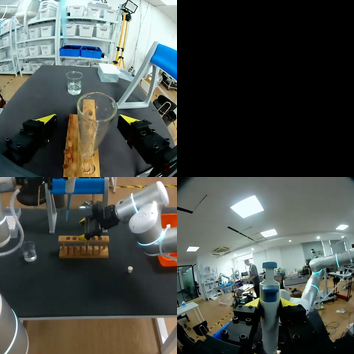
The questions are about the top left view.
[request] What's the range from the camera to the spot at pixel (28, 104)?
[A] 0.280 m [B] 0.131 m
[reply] A
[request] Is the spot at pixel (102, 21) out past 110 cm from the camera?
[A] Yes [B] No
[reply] A
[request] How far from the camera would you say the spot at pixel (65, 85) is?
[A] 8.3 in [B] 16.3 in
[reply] B
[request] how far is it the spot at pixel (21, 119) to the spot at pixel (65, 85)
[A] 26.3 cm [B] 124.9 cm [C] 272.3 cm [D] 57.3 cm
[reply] A
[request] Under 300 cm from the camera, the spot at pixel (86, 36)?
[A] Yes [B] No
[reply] A
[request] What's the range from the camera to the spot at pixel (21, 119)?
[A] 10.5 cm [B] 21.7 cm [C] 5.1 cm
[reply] B
